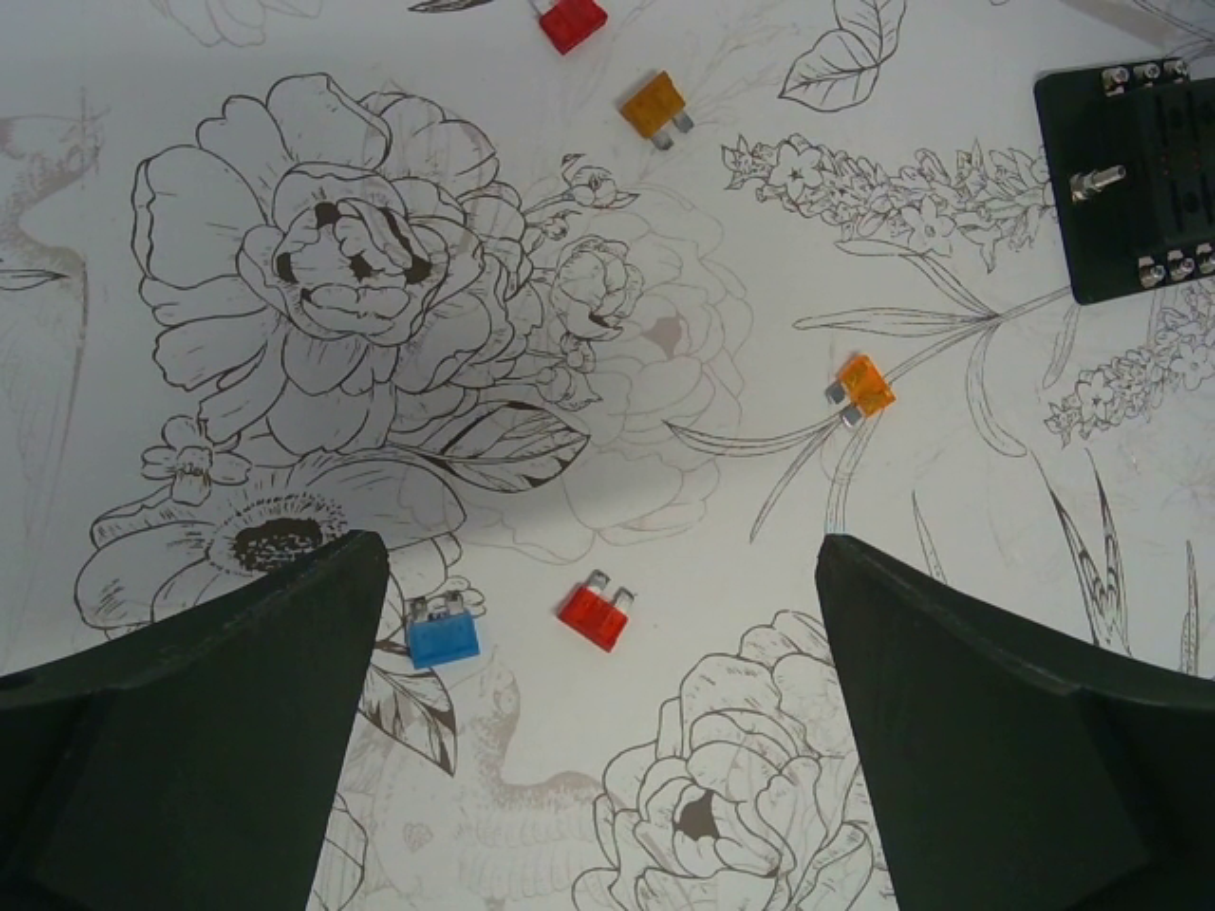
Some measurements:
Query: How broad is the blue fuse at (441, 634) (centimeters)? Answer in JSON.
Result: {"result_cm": 1.9}
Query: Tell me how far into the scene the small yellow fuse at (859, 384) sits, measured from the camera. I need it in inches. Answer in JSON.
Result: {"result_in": 9.9}
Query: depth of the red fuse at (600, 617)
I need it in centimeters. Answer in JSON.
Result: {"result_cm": 22.6}
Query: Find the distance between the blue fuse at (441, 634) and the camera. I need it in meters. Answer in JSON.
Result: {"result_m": 0.215}
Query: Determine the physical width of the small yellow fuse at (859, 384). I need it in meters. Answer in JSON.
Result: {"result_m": 0.017}
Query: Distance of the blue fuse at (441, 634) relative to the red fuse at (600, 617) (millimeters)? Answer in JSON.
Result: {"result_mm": 48}
